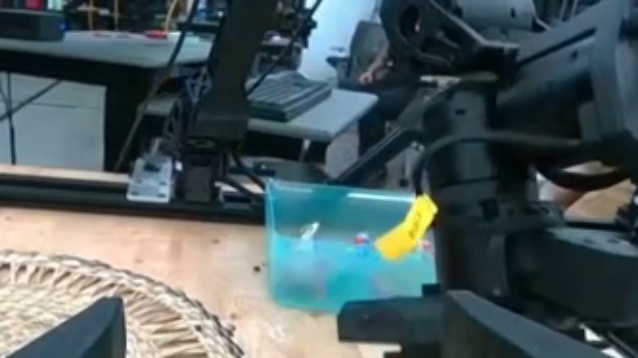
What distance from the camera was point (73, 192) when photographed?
724mm

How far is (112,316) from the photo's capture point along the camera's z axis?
3.60 inches

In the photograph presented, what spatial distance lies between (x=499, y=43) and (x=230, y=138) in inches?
16.63

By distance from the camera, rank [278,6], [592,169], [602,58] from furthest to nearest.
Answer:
[278,6] → [592,169] → [602,58]

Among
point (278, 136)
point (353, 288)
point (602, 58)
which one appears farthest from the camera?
point (278, 136)

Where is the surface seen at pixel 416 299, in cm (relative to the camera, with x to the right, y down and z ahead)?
(4.5, 5.8, 30.3)

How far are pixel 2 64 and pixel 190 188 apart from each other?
0.660 m

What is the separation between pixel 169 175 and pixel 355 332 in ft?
1.728

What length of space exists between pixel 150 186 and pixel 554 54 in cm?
54.5

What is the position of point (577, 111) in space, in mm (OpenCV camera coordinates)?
(115, -30, 301)

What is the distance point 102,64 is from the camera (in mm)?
1124

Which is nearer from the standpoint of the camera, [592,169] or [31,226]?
[592,169]

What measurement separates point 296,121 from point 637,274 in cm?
82.9

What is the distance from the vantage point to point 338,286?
0.554 meters

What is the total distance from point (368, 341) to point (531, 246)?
96mm

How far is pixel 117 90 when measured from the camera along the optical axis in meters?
1.141

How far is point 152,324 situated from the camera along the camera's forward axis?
47.7 centimetres

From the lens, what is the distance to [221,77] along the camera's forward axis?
654 mm

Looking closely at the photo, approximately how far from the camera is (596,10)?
12.21 inches

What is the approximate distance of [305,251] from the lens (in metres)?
0.550

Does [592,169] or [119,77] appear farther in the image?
[119,77]

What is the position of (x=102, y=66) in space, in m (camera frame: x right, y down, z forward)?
(-0.407, -0.214, 1.127)

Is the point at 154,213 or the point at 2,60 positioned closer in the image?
the point at 154,213
